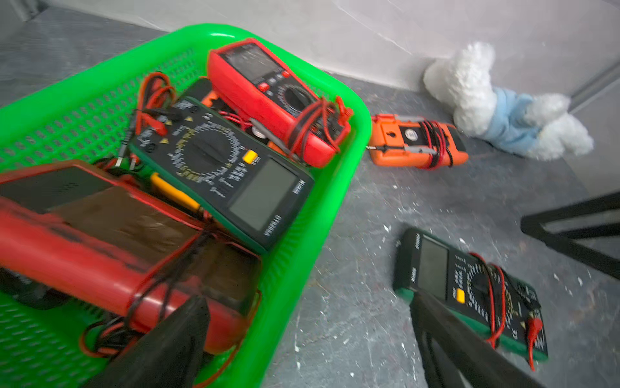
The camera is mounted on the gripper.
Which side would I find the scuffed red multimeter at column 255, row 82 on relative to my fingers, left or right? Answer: left
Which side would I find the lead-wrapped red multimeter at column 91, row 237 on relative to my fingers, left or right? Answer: left
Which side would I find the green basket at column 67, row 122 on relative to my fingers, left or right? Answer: left
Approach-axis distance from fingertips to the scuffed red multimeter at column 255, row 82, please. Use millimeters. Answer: 202
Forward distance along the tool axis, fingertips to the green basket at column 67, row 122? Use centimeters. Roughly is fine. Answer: 14
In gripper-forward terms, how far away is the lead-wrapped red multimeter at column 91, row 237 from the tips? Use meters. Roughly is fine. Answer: 0.05
